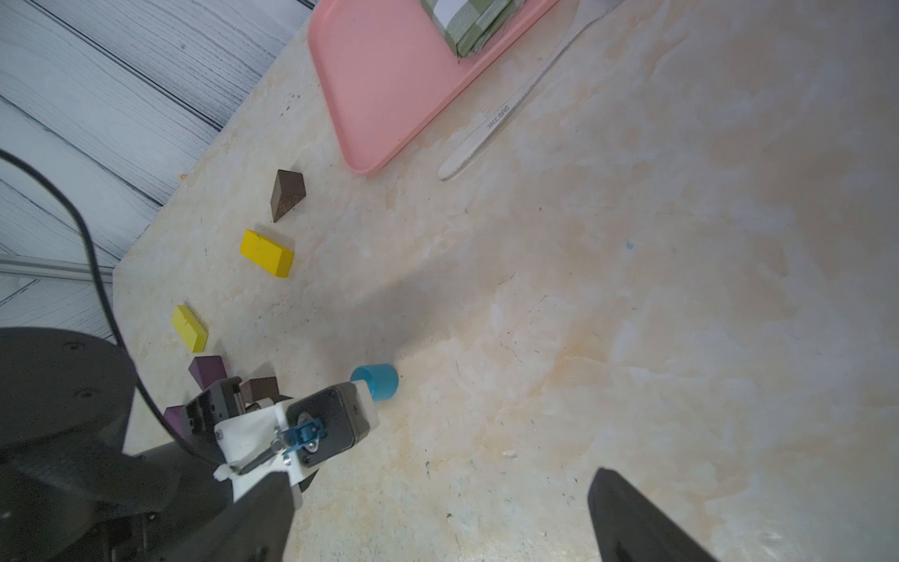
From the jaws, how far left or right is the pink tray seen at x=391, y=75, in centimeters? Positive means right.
-5.2
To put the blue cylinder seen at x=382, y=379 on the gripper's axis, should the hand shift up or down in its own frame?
down
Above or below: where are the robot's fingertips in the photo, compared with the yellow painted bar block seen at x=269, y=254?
below
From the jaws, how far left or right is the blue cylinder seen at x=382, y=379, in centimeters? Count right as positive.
-5.2
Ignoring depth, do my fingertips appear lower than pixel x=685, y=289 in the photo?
yes
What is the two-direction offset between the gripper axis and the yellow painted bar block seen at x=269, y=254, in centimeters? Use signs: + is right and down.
[-20.3, 3.2]
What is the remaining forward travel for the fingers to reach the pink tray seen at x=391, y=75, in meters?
0.292
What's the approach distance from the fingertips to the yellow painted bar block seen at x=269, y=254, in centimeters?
28.1
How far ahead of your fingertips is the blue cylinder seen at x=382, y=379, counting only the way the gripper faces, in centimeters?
13.9
